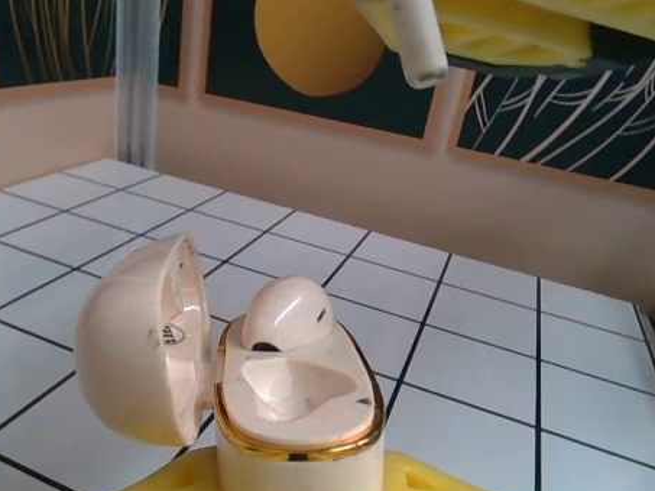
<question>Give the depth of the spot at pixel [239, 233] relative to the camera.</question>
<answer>63.7cm from the camera.</answer>
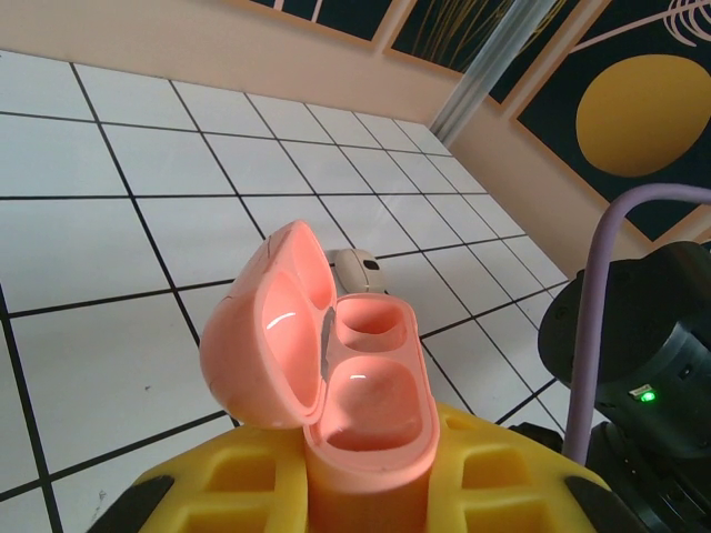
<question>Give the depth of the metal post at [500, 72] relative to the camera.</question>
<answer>79.4cm from the camera.</answer>
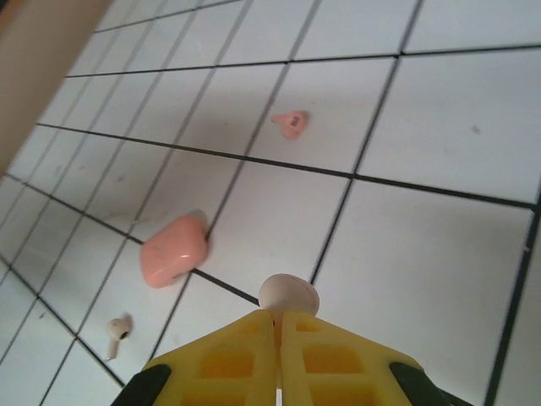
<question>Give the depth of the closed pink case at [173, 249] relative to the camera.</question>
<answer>25.3cm from the camera.</answer>
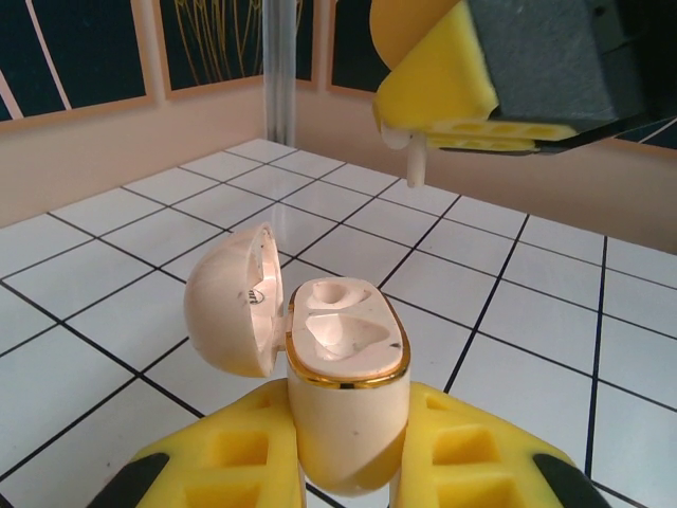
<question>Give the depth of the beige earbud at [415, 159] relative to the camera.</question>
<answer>14.9cm from the camera.</answer>
